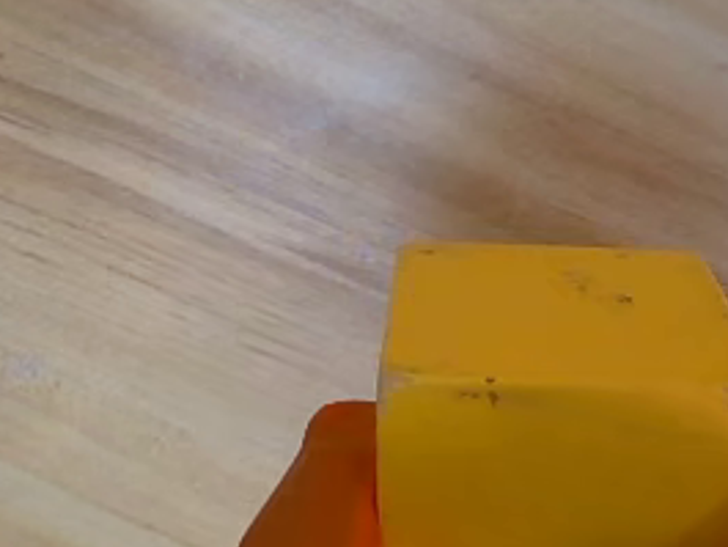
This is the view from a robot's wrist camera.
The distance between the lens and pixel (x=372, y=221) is 195 millimeters.
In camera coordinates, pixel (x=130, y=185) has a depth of 199 millimeters.
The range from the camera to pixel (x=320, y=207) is 195 millimeters.
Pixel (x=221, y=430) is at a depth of 212 millimeters.
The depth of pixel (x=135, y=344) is 209 millimeters.
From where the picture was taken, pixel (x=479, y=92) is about 185 millimeters away.
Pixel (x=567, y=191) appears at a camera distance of 188 millimeters.
